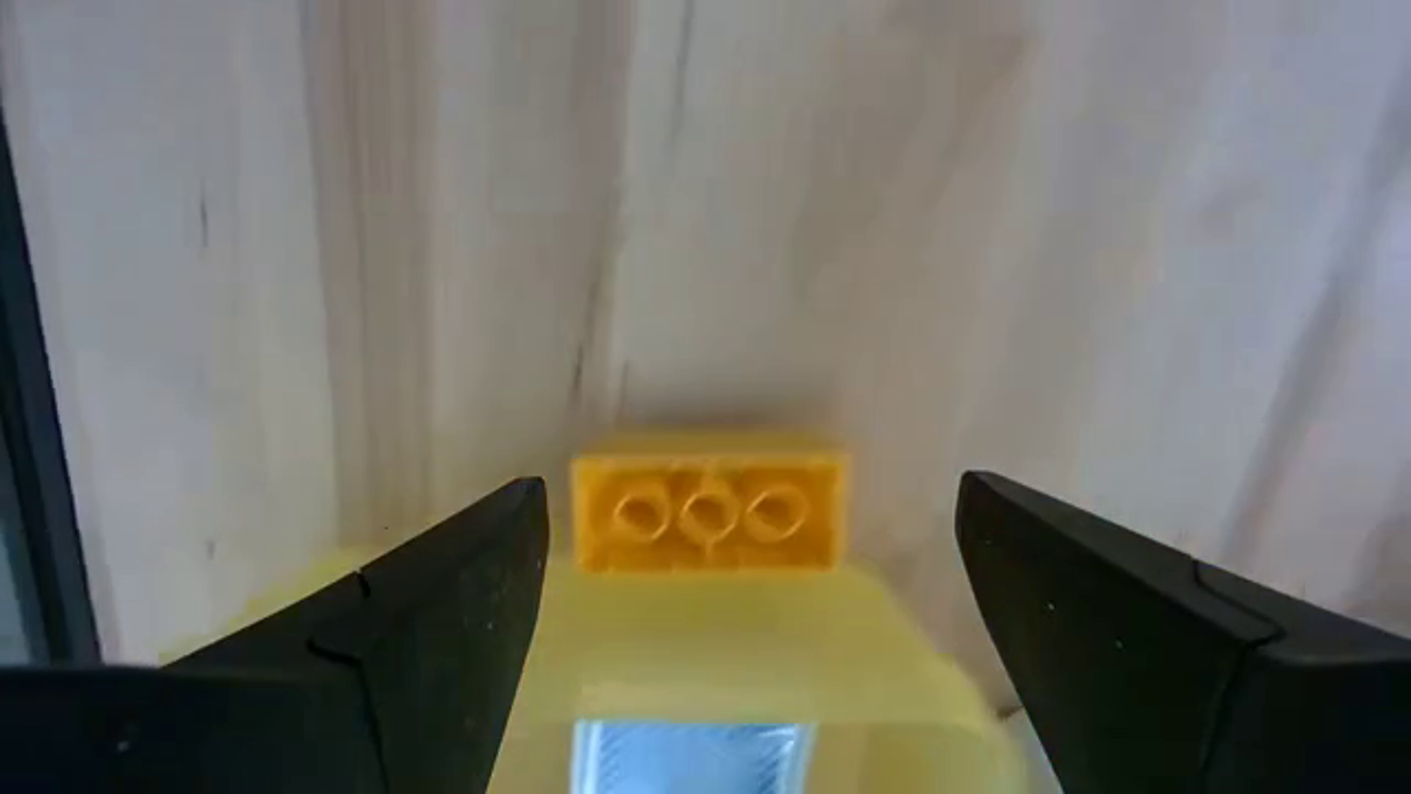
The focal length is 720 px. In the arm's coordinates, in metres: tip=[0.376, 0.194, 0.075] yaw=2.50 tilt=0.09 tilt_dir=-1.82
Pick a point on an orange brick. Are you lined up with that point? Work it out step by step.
Orange brick: pixel (711, 512)
Going straight down, the gripper lands at: (755, 387)
Gap right in the picture ≈ -0.011 m
Gap up in the picture ≈ -0.026 m
Picture right, in the arm's axes = (cos(yaw), sin(yaw)) = (cos(2.50), sin(2.50)) = (-0.801, 0.598)
Picture up, in the arm's axes = (-sin(yaw), cos(yaw)) = (-0.598, -0.801)
Move = gap right * picture right + gap up * picture up = -0.011 * (-0.801, 0.598) + (-0.026) * (-0.598, -0.801) = (0.024, 0.014) m
New position = tip + move = (0.376, 0.194) + (0.024, 0.014) = (0.400, 0.208) m
Distance to move = sqrt(0.024^2 + 0.014^2) = 0.028 m
Lined up (within 0.02 m)? 0.028 >= 0.02, so no
